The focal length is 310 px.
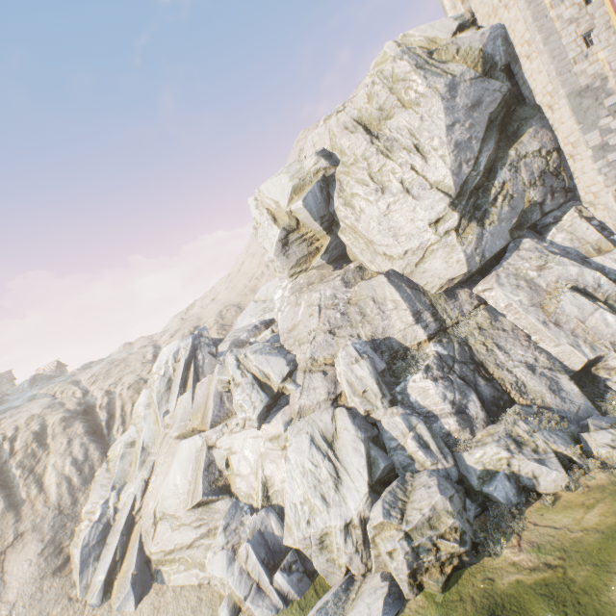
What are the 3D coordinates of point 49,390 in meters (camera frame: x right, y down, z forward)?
(-35.63, 11.35, 42.47)

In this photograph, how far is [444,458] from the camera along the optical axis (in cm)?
1339

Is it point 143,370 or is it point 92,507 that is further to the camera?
point 143,370

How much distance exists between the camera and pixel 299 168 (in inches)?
894

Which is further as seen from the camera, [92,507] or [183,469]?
[92,507]

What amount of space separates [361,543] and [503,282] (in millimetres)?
14661

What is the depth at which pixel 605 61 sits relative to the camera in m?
15.5

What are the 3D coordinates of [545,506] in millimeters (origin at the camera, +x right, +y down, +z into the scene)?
(8257, 6917, 10719)

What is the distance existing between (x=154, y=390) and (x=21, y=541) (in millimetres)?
11552

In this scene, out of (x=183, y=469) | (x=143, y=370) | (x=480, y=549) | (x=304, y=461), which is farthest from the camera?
(x=143, y=370)

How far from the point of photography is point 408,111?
1833 centimetres

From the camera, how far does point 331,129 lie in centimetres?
2245

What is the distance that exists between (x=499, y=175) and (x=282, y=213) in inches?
580

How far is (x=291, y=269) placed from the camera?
25.0m

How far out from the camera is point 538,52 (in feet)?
53.6

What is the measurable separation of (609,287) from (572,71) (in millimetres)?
11208

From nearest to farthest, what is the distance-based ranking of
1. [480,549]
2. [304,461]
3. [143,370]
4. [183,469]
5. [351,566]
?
[480,549] < [351,566] < [304,461] < [183,469] < [143,370]

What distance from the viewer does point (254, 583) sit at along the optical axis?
13.3 m

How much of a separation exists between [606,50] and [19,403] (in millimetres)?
65890

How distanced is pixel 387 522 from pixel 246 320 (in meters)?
23.2

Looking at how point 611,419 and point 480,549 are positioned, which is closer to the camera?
point 480,549

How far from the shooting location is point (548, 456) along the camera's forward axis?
11.7m

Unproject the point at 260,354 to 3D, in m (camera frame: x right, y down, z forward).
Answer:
(-3.14, 3.08, 20.30)
